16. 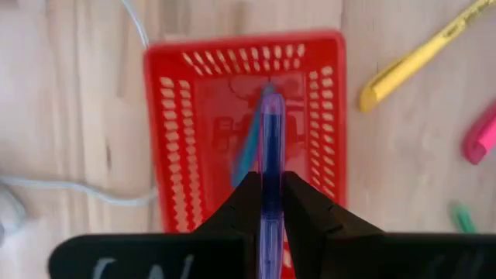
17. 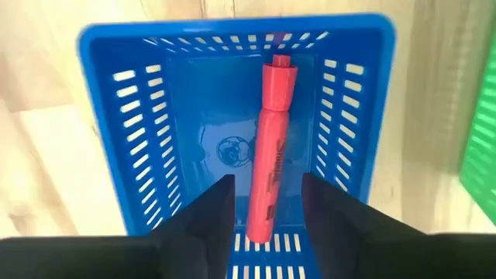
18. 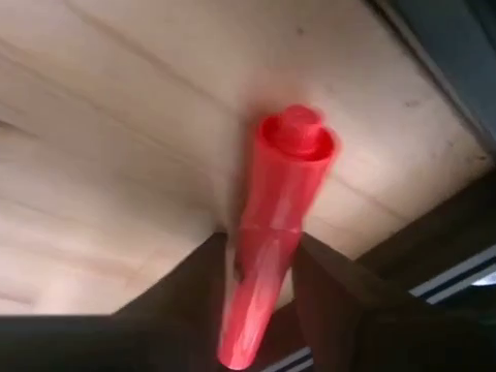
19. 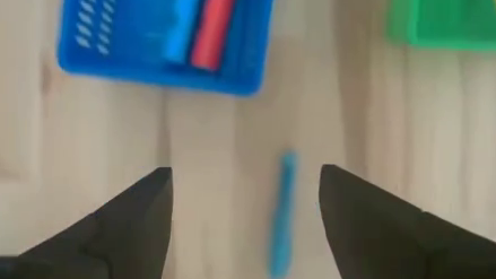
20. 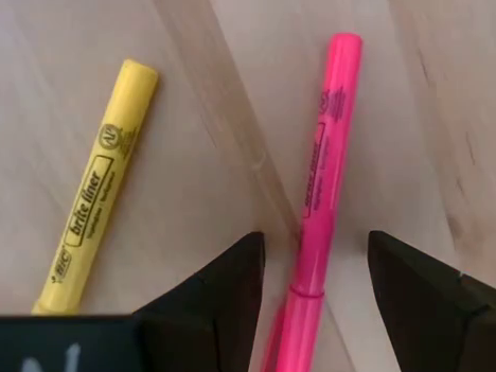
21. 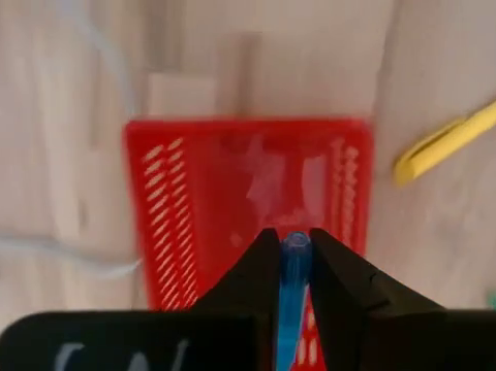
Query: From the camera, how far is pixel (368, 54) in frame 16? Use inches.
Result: 7.4 inches.
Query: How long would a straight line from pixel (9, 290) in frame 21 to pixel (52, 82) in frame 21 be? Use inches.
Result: 6.7 inches.
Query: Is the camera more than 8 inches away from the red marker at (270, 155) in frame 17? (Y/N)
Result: N.
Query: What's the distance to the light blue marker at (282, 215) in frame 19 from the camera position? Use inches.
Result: 10.3 inches.
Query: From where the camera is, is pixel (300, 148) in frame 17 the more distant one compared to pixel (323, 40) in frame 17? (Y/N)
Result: Y.
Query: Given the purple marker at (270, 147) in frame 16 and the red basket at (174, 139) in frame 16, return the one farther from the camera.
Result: The red basket.
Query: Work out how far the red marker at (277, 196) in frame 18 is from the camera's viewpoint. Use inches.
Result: 3.1 inches.
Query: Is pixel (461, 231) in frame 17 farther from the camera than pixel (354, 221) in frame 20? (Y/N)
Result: Y.
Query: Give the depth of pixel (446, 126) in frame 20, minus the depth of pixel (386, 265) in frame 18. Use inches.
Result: -1.3 inches.
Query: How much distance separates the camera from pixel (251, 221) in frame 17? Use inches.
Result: 6.5 inches.
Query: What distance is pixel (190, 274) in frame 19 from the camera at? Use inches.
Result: 10.4 inches.
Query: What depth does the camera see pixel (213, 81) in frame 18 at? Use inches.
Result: 2.8 inches.
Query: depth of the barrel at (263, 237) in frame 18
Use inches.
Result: 3.5 inches.
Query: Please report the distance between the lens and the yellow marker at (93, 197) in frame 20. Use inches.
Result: 3.8 inches.
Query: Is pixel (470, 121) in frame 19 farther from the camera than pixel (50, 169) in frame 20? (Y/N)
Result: Y.
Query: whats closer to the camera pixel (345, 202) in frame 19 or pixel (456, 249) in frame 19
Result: Pixel (456, 249) in frame 19.
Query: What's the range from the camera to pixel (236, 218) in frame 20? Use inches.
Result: 4.0 inches.
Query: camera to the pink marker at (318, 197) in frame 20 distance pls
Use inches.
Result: 3.7 inches.
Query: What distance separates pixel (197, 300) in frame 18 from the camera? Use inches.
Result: 2.4 inches.
